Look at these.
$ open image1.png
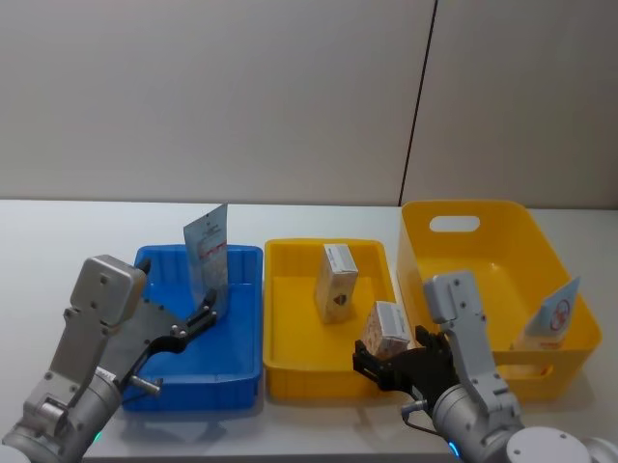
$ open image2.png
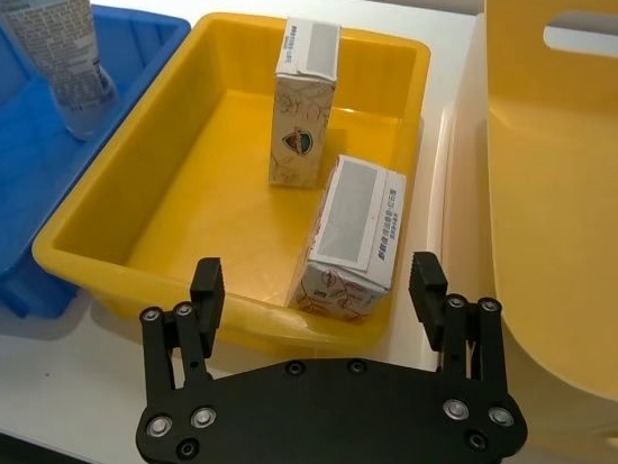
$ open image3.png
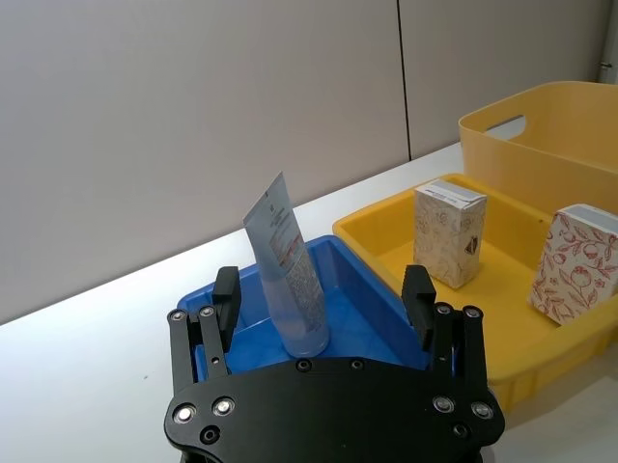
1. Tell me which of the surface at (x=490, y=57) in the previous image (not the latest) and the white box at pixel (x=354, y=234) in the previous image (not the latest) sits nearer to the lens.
Going with the white box at pixel (x=354, y=234) in the previous image (not the latest).
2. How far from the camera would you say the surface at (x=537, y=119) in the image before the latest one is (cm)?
About 36 centimeters from the camera.
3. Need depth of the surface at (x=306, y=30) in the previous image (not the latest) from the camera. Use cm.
I'd say 26 centimeters.
